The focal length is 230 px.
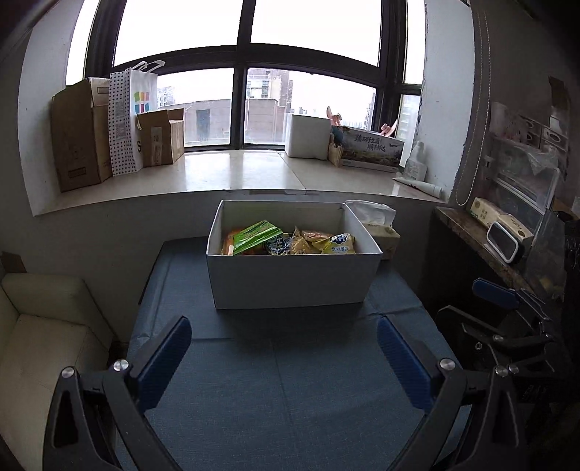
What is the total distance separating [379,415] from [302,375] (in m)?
0.13

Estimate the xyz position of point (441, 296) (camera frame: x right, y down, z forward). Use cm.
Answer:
(84.9, 32.4, 101.2)

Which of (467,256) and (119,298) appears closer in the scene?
(119,298)

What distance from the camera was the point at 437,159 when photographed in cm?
70.1

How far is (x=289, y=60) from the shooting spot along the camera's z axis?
0.79 meters

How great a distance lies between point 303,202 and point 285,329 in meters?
0.28

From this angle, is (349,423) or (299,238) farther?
(299,238)

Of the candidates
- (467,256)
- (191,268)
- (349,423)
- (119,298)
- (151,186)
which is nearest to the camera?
(349,423)

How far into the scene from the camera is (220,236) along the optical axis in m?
0.46

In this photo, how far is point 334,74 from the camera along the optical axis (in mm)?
861

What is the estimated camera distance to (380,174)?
846mm

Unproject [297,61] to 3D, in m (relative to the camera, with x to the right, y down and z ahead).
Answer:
(0.036, -0.796, 0.798)

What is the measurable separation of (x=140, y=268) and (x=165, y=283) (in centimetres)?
24.7

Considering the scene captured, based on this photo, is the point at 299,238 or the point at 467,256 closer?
the point at 299,238

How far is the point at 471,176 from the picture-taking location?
23.46 inches

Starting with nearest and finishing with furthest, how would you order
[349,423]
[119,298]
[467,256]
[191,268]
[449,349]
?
[349,423]
[449,349]
[191,268]
[119,298]
[467,256]

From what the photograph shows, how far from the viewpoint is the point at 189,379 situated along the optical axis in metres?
0.25

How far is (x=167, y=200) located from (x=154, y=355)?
504mm

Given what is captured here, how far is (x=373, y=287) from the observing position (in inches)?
18.13

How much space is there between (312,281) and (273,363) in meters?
0.15

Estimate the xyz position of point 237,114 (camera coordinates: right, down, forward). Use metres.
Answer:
(-0.231, -0.554, 0.896)

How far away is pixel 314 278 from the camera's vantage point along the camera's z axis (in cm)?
36.3

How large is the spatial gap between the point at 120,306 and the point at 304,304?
697 millimetres
